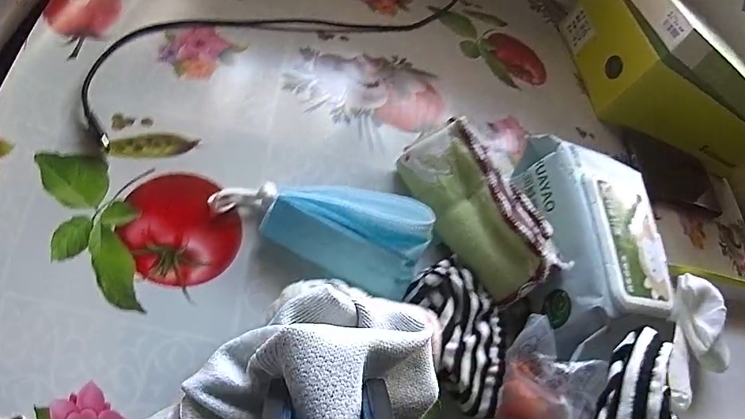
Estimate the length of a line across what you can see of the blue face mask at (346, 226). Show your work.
Actual span ≈ 9.3 cm
Edge pixels: (257, 190), (419, 257)
Span in pixels = √((419 - 257)² + (257 - 190)²) = 175 px
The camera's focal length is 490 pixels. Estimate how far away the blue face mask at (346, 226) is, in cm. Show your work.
Depth = focal length × actual span / span in pixels = 490 × 9.3 / 175 = 26.0 cm
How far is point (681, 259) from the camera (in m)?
0.374
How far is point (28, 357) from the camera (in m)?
0.206
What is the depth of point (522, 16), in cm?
44.7
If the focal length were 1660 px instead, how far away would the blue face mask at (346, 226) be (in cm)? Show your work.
Depth = focal length × actual span / span in pixels = 1660 × 9.3 / 175 = 88.2 cm
